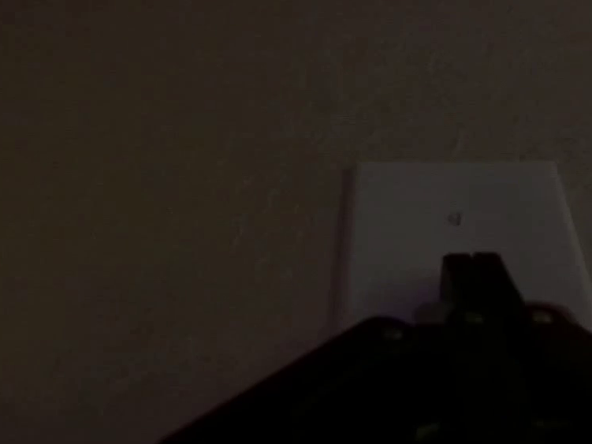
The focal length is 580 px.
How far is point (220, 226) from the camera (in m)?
0.21
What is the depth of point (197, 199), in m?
0.22
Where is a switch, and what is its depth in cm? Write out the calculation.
Location: (459, 238)
Edges: (338, 247), (580, 247)
Span in pixels = 580 - 338 = 242 px
Physical span ≈ 8.2 cm
Distance from the camera = focal length × physical span / span in pixels = 580 × 8.2 / 242 = 19.7 cm
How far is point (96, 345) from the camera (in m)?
0.18
